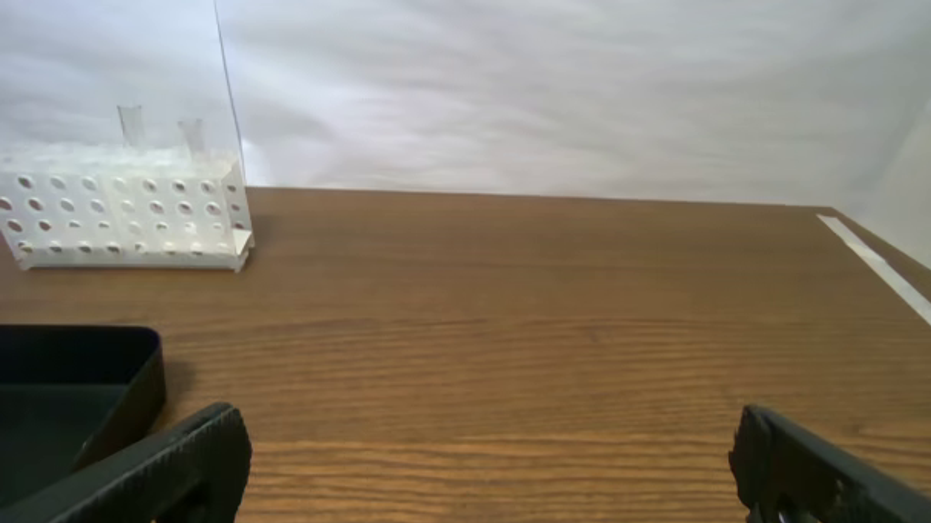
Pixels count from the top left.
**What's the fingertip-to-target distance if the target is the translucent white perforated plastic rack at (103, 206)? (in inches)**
About 17.6 in from the translucent white perforated plastic rack at (103, 206).

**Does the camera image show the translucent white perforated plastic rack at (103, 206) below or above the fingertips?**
The translucent white perforated plastic rack at (103, 206) appears above the fingertips in the camera image.

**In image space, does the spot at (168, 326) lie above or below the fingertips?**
The spot at (168, 326) appears above the fingertips in the image.

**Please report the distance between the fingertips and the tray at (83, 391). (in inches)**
Something like 13.2 in.

